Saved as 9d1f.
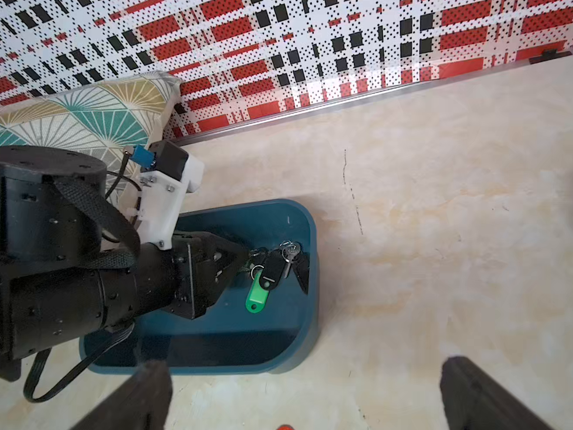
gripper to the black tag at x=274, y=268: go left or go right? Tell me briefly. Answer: Should be left.
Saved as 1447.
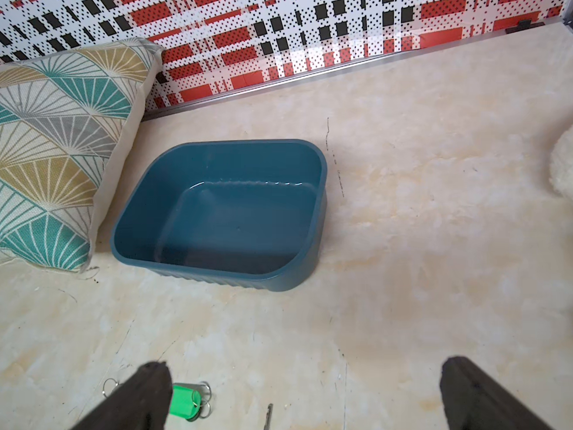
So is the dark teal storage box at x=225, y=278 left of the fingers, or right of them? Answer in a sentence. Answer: That's left.
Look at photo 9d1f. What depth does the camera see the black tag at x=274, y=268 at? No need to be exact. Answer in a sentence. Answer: It's about 0.35 metres away.
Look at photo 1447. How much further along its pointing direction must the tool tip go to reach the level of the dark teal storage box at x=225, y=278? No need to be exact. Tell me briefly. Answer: Estimated 0.16 metres.
